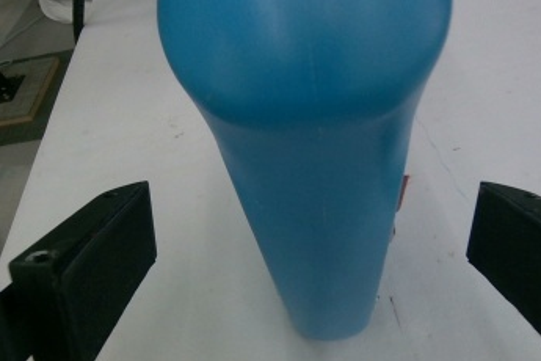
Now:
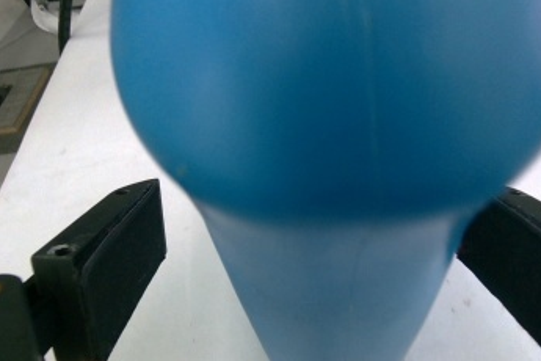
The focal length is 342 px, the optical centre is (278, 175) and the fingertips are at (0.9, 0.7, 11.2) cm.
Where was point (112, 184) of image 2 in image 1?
[133, 159]
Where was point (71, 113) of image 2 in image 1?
[90, 97]
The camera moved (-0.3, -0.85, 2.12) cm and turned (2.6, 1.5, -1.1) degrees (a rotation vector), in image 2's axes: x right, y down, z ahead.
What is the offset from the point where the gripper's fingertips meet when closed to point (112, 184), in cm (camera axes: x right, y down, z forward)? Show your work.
Match in image 1: (133, 159)
Lens distortion: small, but the point shifts too little to triangulate reliably
Estimated depth: about 23.8 cm
Right of the camera: about -11.7 cm
Down from the camera: about 0.6 cm
Offset = (right, down, depth) - fingertips = (-11.7, 0.6, 23.8) - (0.9, 0.7, 11.2) = (-12.6, -0.1, 12.6) cm
Between the fingers? no
